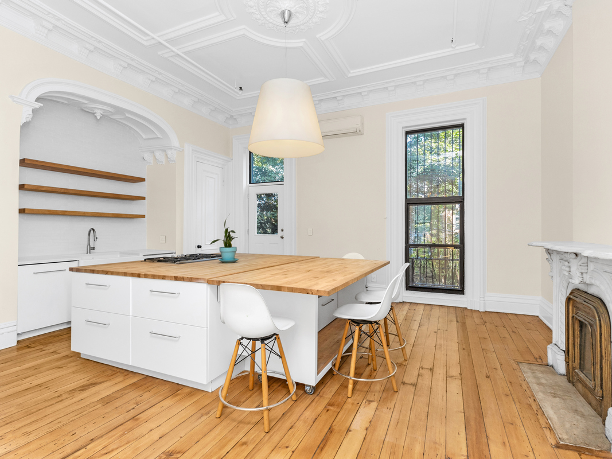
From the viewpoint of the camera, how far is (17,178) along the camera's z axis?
311cm

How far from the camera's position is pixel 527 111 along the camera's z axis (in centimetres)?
399

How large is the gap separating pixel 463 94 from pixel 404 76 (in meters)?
0.83

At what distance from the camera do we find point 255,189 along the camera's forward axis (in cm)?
588

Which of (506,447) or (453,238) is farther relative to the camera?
(453,238)

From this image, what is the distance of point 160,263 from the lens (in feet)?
9.32

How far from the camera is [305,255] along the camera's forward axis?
538cm

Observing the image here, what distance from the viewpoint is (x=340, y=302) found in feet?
10.3

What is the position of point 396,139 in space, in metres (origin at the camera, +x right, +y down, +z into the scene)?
(1.32, -1.31, 4.73)

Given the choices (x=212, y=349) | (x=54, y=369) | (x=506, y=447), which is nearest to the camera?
(x=506, y=447)

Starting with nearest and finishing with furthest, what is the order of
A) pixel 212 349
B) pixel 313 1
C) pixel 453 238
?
pixel 212 349 < pixel 313 1 < pixel 453 238

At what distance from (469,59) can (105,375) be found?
497 cm

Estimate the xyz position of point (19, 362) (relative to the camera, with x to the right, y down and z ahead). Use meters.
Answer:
(-2.26, 1.05, 2.63)

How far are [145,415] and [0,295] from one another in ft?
7.18

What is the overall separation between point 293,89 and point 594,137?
7.35 ft

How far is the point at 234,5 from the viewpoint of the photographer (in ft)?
10.2

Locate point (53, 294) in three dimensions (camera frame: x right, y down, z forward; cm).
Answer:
(-260, 67, 342)

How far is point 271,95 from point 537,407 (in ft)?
9.01

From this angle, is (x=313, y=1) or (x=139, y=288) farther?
(x=313, y=1)

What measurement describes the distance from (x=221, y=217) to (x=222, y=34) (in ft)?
9.87

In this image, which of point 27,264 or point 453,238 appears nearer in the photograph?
point 27,264

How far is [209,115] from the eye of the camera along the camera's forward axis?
215 inches

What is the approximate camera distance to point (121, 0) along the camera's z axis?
9.93 feet
